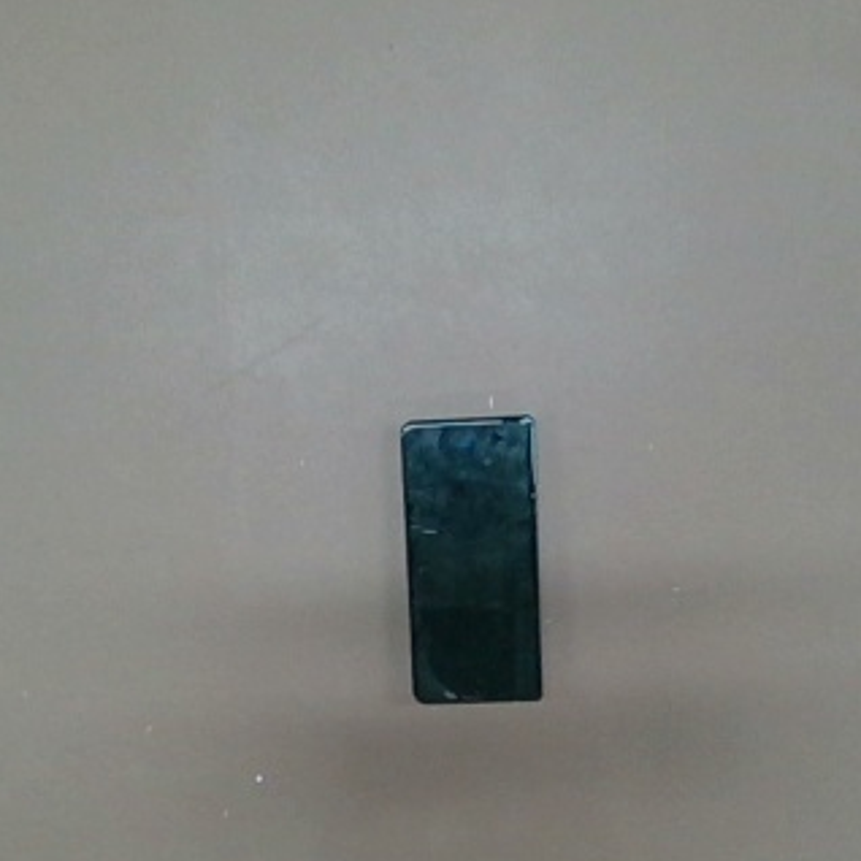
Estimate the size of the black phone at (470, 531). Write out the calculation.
Actual size ≈ 15.6 cm
Edge pixels: (467, 421), (475, 700)
Apparent size = √((475 − 467)² + (700 − 421)²) = 279 px
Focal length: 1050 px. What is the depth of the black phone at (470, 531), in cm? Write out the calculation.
Depth = focal length × actual size ÷ apparent size = 1050 × 15.6 ÷ 279 = 58.7 cm
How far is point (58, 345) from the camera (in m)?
0.571
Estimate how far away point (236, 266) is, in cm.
56.4
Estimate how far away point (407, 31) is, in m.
0.544
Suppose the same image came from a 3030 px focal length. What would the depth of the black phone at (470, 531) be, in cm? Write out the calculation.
Depth = focal length × actual size ÷ apparent size = 3030 × 15.6 ÷ 279 = 169.4 cm
